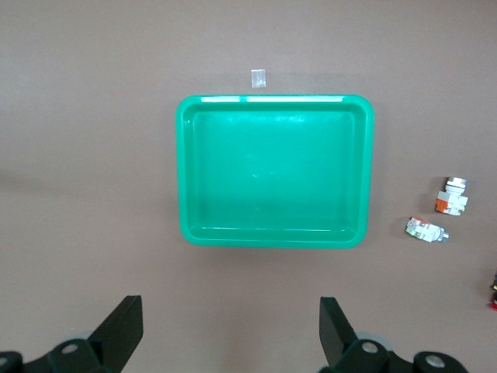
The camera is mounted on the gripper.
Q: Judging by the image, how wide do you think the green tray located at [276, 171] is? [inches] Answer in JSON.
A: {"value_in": 13.0}
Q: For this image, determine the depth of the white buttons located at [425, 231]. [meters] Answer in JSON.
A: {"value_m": 0.534}
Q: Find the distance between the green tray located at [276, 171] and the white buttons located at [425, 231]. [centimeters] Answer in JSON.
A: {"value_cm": 28.9}
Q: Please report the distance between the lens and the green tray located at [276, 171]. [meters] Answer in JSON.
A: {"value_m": 0.542}
